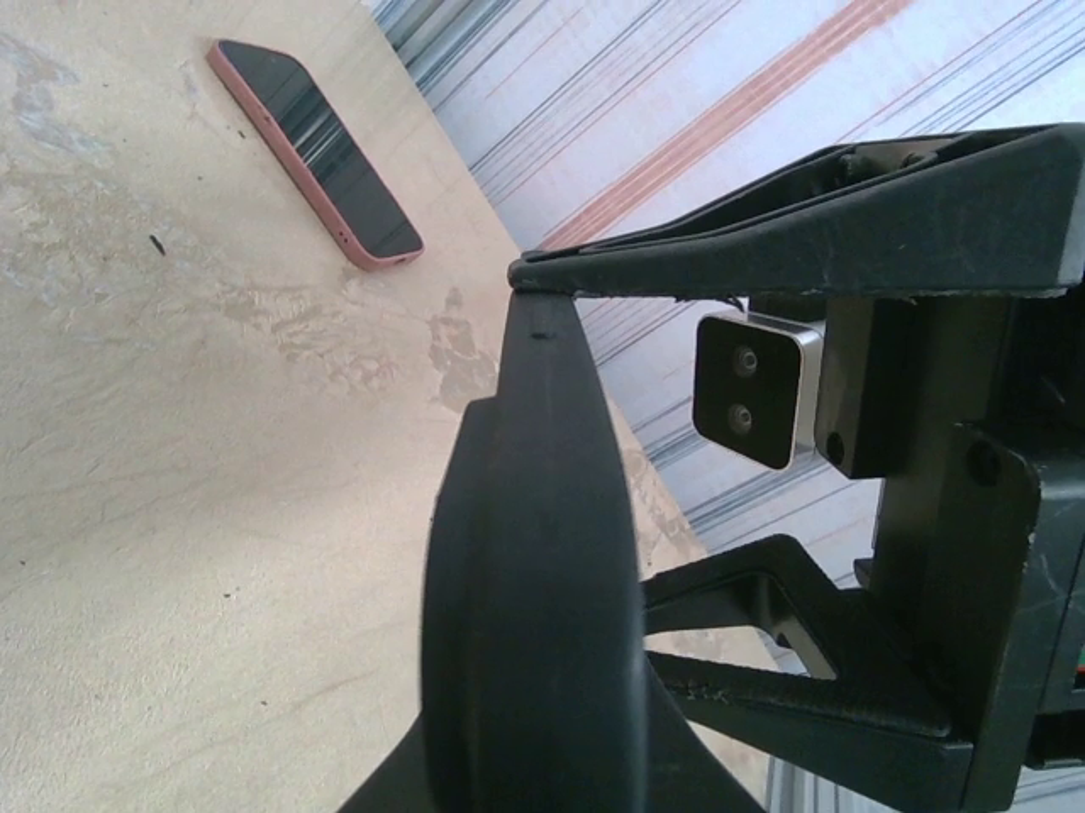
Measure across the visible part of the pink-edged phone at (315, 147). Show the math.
Real size ≈ 15.1 cm
Edges: (240, 43), (397, 262)
Apparent size = sqrt((397 - 240)^2 + (262 - 43)^2) = 269 px
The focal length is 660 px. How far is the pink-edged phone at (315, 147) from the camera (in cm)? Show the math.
Depth = focal length * real size / apparent size = 660 * 15.1 / 269 = 37.0 cm
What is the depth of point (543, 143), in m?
0.638
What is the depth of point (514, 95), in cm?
63.9
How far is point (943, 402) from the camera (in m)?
0.123
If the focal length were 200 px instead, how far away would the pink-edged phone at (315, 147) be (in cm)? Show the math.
Depth = focal length * real size / apparent size = 200 * 15.1 / 269 = 11.2 cm
